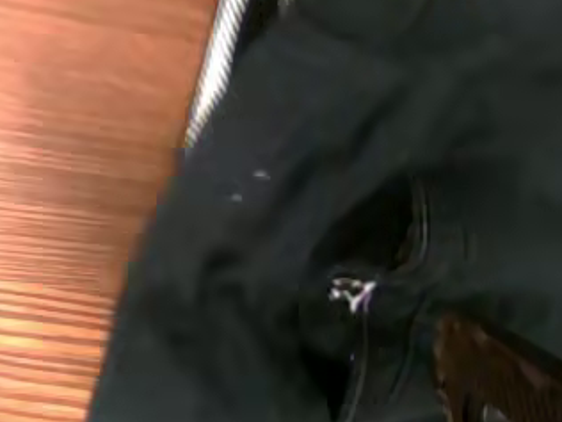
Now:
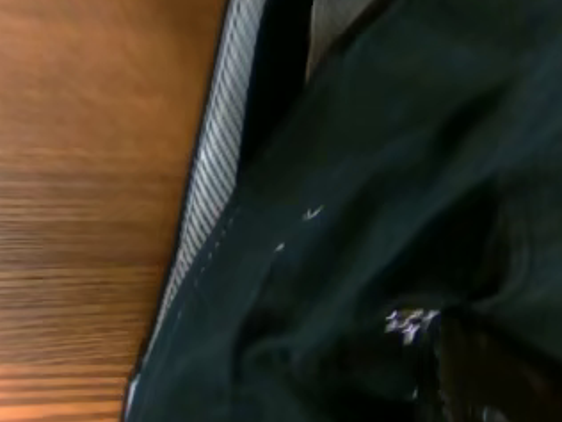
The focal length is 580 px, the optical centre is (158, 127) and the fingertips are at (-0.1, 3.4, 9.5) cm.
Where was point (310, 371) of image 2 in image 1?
[265, 318]
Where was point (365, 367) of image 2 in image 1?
[313, 327]
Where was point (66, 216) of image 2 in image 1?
[85, 168]
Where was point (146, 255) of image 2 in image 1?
[144, 208]
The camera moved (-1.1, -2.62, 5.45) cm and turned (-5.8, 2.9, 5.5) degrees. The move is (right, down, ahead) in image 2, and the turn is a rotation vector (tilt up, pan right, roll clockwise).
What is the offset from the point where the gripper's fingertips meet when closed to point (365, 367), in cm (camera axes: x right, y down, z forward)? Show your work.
Same point in image 1: (313, 327)
Lens distortion: small
With the camera's turn undone = (313, 327) rotated by (5.8, -2.9, -5.5) degrees = (293, 248)
Shift in y = 248 − 367 = -119 px
Pixels from centre = 248 − 127 = 121 px
Depth = (focal length × move down − pixels from centre × move ahead) / shift = (580 × (-2.62) − 121 × 5.45) / (-119) = (-1519.6 − 659.45) / (-119) = -2179.05 / (-119) = 18.3 cm
Right of the camera = (x − centre x) × depth / focal length = (365 − 158) × 18.3 / 580 = 6.5 cm
Down from the camera = (y − centre y) × depth / focal length = (367 − 127) × 18.3 / 580 = 7.6 cm
From the fingertips = (right, down, depth) − fingertips = (6.5, 7.6, 18.3) − (-0.1, 3.4, 9.5) = (6.6, 4.2, 8.8) cm
If I closed now, would that point be between the fingertips? no
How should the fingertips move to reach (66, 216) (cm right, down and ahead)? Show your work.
Same point in image 1: (85, 168)
Lens distortion: small
With the camera's turn undone = (85, 168) rotated by (5.8, -2.9, -5.5) degrees = (57, 118)
Shift in y = 118 − 216 = -98 px
Pixels from centre = 118 − 127 = -9 px
Depth = (focal length × move down − pixels from centre × move ahead) / shift = (580 × (-2.62) − (-9) × 5.45) / (-98) = (-1519.6 − (-49.05)) / (-98) = -1470.55 / (-98) = 15.0 cm
Right of the camera = (x − centre x) × depth / focal length = (66 − 158) × 15.0 / 580 = -2.4 cm
Down from the camera = (y − centre y) × depth / focal length = (216 − 127) × 15.0 / 580 = 2.3 cm
From the fingertips = (right, down, depth) − fingertips = (-2.4, 2.3, 15.0) − (-0.1, 3.4, 9.5) = (-2.3, -1.1, 5.5) cm
If I closed now, would that point be between the fingertips? no
